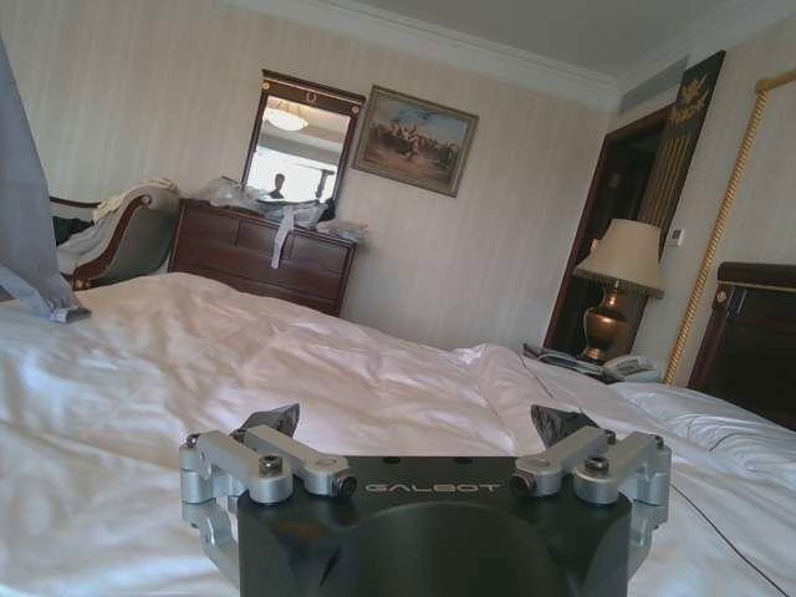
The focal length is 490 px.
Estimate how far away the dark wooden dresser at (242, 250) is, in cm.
318.1
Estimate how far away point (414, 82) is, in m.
3.58
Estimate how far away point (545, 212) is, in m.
3.72
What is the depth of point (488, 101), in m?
3.61
